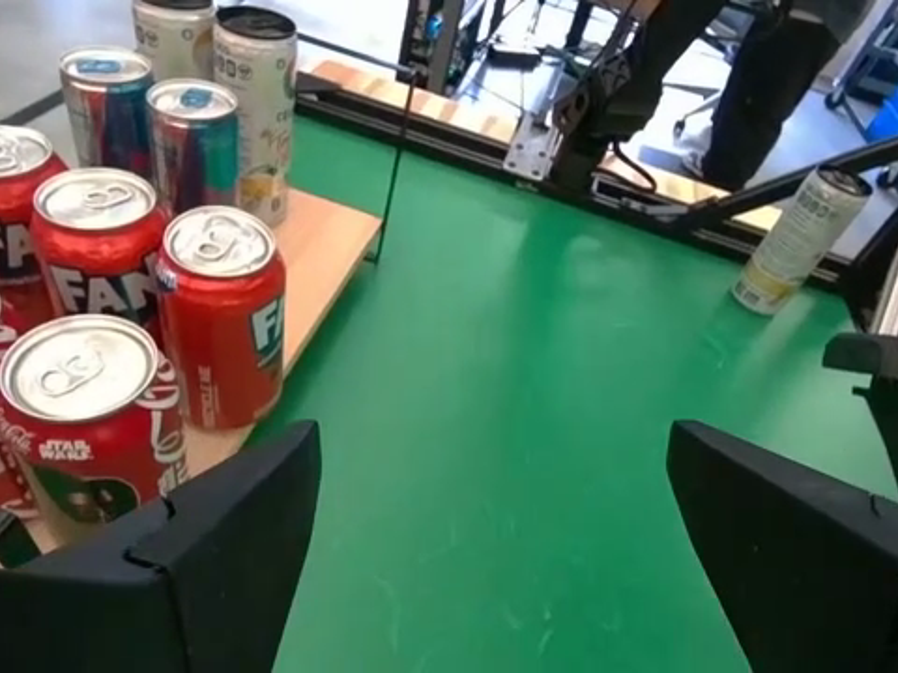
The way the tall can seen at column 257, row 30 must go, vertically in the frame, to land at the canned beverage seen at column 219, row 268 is down.
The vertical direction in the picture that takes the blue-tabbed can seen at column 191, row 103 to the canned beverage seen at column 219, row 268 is down.
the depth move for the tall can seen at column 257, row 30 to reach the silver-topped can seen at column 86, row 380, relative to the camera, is closer
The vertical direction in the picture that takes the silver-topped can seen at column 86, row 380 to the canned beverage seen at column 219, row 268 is up.
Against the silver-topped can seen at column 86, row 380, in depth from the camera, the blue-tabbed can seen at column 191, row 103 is farther.
